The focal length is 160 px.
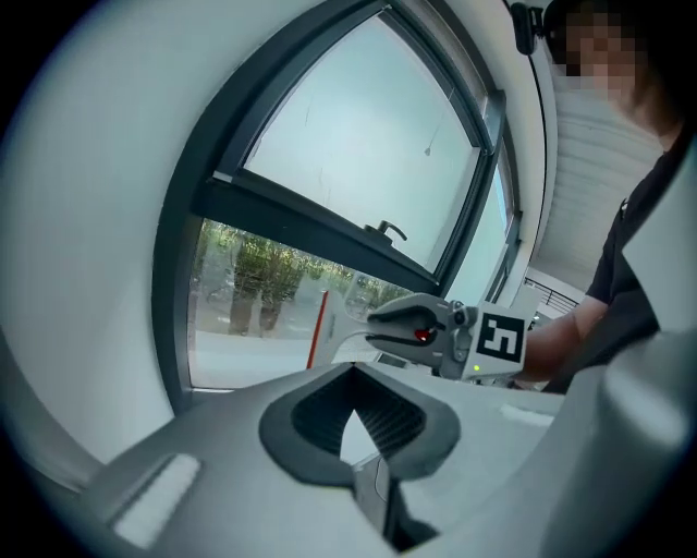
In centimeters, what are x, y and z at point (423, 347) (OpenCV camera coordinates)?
(9.3, 8.8, 19.1)

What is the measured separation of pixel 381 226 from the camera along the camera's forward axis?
0.483m

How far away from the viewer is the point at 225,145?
0.179 m

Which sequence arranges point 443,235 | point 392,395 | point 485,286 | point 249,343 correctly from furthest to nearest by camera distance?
point 485,286 > point 443,235 > point 249,343 > point 392,395

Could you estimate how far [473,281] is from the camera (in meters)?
1.359

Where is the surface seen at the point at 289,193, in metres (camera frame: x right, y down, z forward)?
(-0.121, -0.168, 0.292)

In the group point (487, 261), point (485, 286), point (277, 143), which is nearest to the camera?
point (277, 143)

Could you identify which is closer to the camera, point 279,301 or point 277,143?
point 277,143

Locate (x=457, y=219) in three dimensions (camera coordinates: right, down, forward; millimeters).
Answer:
(517, -283, 685)

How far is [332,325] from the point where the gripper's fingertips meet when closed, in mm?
119

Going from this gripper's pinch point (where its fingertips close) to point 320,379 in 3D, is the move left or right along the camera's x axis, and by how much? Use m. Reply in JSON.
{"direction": "left", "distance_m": 0.025}

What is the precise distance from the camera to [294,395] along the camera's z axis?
0.065 m

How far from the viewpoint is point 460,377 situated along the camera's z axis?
6.52 inches

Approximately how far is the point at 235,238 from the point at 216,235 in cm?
5.0

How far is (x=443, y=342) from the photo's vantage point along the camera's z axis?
0.611 ft

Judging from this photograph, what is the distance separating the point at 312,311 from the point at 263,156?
0.487m

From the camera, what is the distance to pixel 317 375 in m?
0.087

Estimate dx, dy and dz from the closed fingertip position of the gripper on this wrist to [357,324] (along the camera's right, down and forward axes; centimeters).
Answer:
(0.2, 1.0, 11.2)

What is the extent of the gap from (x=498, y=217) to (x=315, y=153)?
1.875 metres

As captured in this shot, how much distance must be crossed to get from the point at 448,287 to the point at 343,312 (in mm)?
690

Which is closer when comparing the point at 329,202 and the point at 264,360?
the point at 329,202

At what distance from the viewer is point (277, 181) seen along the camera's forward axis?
0.316 m

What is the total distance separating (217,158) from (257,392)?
318mm

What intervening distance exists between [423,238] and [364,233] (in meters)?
0.370

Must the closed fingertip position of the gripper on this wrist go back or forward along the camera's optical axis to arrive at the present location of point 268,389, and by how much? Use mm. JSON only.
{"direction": "back", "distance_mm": 43}

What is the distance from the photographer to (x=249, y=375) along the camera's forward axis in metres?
0.487
